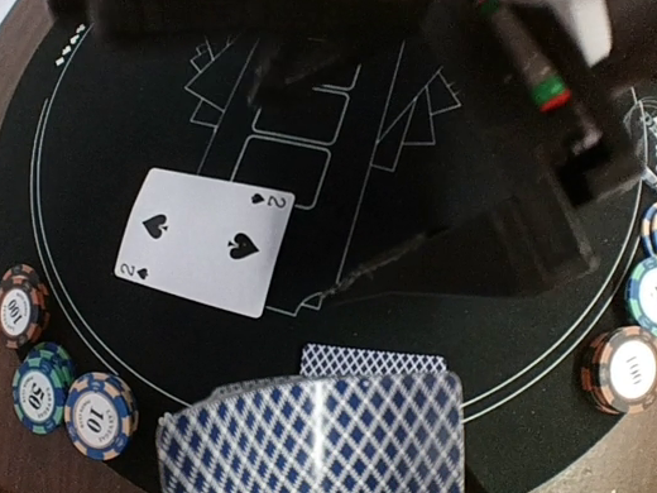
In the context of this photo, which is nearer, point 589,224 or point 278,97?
point 278,97

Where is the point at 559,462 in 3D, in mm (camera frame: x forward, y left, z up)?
(157, -104, -98)

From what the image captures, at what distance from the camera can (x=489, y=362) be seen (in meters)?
0.174

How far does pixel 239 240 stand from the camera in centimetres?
20.0

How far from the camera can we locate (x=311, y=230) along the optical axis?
0.199m

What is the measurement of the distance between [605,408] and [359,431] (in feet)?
0.514

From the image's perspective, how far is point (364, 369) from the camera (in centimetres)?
17.8

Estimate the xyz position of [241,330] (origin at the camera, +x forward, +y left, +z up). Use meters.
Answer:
(0.189, 0.040, -0.038)

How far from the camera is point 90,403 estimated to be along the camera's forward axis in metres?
0.173

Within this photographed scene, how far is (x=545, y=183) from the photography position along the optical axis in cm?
7.3

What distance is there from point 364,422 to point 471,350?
0.126 metres

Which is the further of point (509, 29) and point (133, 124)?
point (133, 124)

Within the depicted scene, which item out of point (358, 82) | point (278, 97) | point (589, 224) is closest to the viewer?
point (278, 97)

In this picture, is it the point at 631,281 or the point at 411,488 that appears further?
the point at 631,281

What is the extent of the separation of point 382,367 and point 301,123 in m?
0.127

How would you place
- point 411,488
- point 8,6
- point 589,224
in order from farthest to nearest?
1. point 8,6
2. point 589,224
3. point 411,488

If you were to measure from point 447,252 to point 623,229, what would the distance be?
0.152 metres

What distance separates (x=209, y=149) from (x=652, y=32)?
202 mm

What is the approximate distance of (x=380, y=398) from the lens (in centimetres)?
6.6

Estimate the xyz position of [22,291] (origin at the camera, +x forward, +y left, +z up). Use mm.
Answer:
(193, 169, -26)

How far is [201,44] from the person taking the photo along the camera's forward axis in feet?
0.785

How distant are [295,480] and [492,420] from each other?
13.5 centimetres

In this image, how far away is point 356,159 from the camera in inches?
8.10
